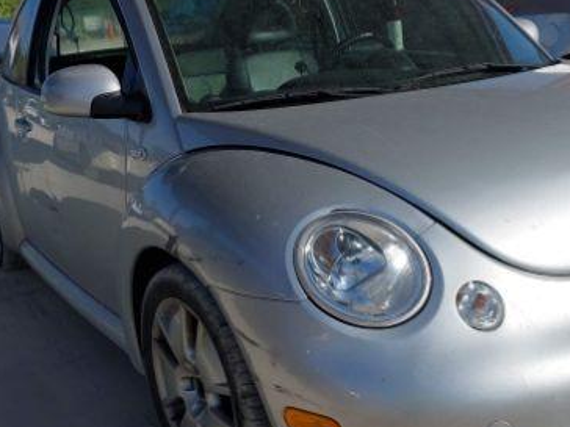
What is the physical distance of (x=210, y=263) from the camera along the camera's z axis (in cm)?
211

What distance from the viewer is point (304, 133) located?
2.32m

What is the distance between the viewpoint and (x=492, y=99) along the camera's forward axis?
258cm

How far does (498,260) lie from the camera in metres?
1.90

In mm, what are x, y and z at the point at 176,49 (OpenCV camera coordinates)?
(-342, -519, 2753)

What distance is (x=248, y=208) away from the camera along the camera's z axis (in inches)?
82.3

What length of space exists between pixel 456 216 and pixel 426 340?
0.33m

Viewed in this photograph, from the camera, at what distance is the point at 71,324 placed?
4045mm

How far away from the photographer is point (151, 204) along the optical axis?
95.9 inches

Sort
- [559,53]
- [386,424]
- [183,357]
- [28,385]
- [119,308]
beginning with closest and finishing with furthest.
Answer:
[386,424] < [183,357] < [119,308] < [28,385] < [559,53]

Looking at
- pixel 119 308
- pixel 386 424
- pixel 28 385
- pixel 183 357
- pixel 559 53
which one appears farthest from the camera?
pixel 559 53

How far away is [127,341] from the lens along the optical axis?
2812 millimetres

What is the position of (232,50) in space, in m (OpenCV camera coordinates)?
(-0.17, -0.53, 2.81)

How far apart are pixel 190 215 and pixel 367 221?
0.50 metres

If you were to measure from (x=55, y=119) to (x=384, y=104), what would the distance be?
4.58 ft

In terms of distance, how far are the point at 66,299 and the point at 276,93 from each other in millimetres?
1347

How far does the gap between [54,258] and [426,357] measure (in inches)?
90.5

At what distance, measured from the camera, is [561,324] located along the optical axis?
6.01 ft

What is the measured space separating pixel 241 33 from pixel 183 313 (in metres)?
1.01

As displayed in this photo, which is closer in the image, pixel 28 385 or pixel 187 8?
pixel 187 8

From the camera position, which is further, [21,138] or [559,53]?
[559,53]

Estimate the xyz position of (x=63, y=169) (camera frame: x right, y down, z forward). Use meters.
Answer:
(-0.82, -0.16, 3.23)

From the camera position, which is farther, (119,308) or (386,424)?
(119,308)
